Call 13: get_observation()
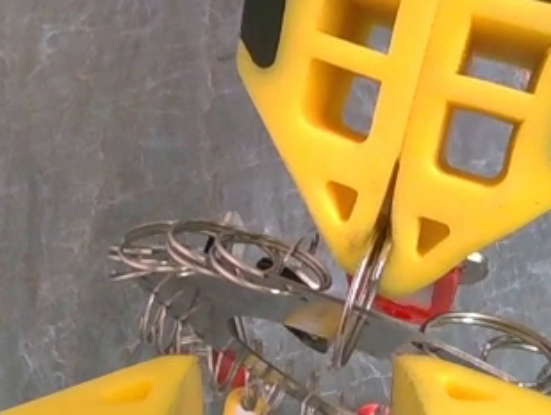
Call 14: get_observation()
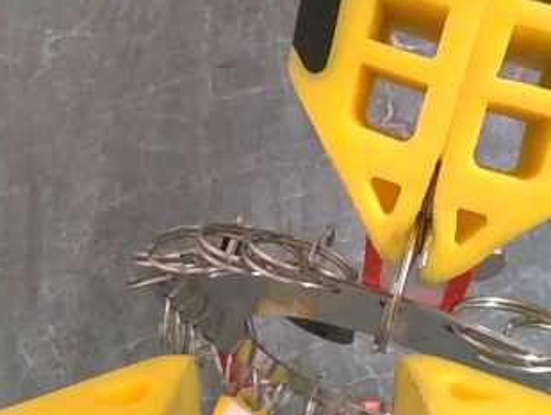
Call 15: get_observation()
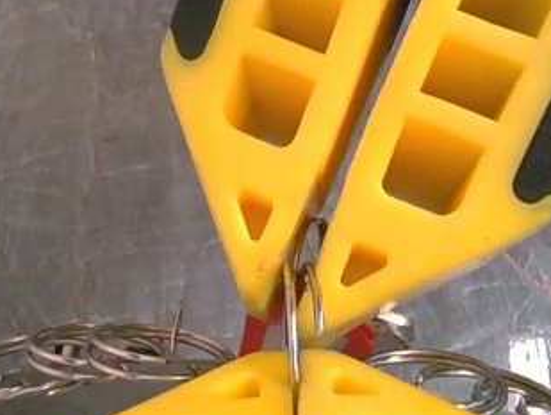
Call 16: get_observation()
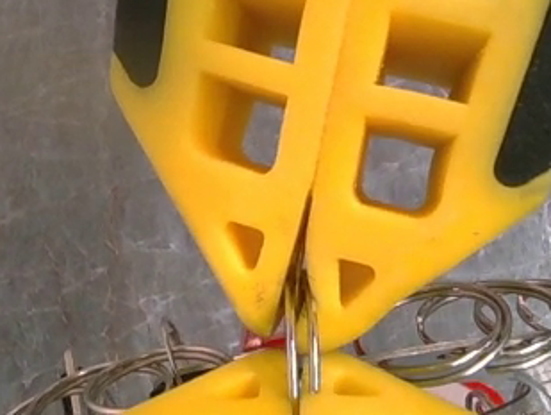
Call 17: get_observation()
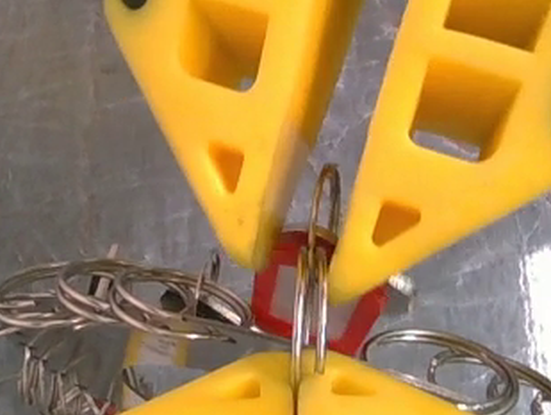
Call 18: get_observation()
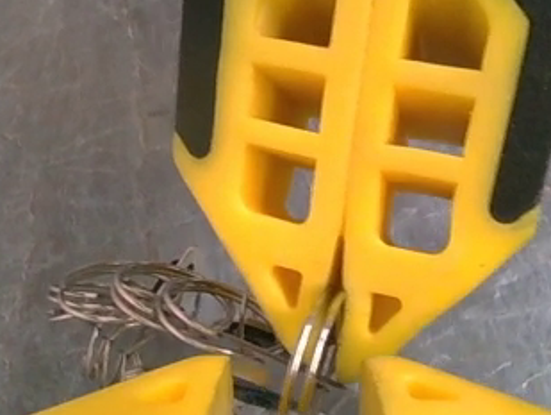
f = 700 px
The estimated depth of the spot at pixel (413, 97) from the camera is 9 centimeters.
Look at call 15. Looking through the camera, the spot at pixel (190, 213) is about 32 centimeters away.
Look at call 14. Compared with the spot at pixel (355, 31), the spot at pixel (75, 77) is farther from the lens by 27 centimeters.
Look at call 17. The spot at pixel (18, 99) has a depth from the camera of 32 centimeters.
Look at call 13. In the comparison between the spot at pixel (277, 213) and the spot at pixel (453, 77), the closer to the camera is the spot at pixel (453, 77).
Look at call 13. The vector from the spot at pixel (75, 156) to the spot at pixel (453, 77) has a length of 28 centimeters.
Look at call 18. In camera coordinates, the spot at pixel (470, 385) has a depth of 8 centimeters.
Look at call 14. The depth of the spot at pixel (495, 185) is 10 centimeters.
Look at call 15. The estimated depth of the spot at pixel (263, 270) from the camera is 9 centimeters.
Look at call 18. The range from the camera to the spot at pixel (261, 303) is 10 centimeters.
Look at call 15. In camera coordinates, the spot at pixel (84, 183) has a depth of 33 centimeters.
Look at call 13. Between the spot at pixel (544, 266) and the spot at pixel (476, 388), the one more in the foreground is the spot at pixel (476, 388).
